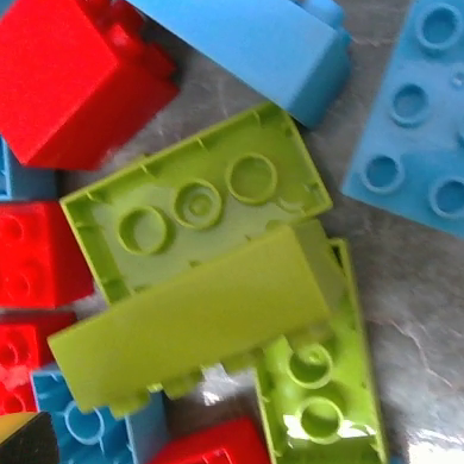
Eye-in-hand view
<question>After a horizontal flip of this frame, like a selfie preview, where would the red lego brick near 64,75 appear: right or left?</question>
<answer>Right.</answer>
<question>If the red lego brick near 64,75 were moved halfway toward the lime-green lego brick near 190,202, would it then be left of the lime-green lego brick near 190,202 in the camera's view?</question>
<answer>Yes.</answer>
